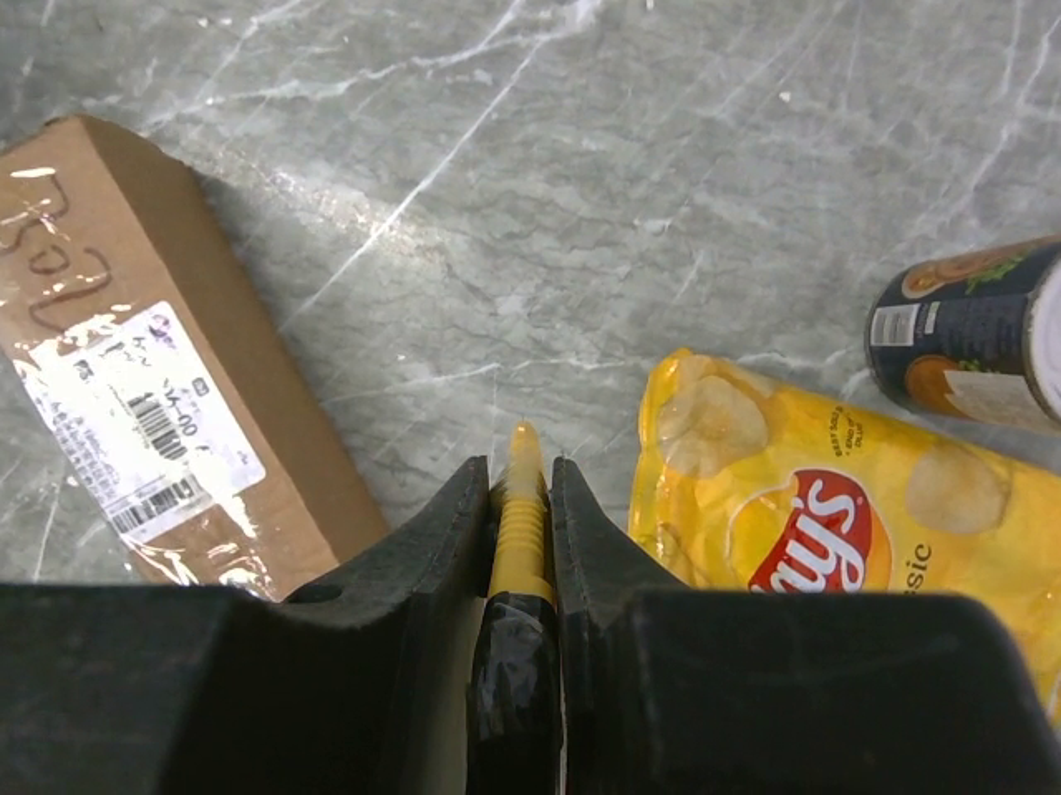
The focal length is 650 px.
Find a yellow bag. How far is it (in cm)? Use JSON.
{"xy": [775, 487], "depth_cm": 27.6}
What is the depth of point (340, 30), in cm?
30.0
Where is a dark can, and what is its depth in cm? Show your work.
Location: (964, 330)
Edge pixels: (963, 255), (963, 416)
Span in pixels = 416 - 255 = 161 px
Real span ≈ 6.4 cm
Distance from the camera = focal length · real span / span in pixels = 650 · 6.4 / 161 = 25.8 cm
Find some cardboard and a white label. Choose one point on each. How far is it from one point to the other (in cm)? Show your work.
Cardboard: at (141, 340), depth ≈ 24.0 cm
White label: at (130, 404), depth ≈ 24.2 cm
Offset in the image plane ≈ 2.5 cm
Depth offset = 24.2 - 24.0 = 0.2 cm
Total distance = √(offset in the image plane² + depth offset²) = √(2.5² + 0.2²) = 2.5 cm
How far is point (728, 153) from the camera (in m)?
0.30
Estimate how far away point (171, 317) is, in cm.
23.9
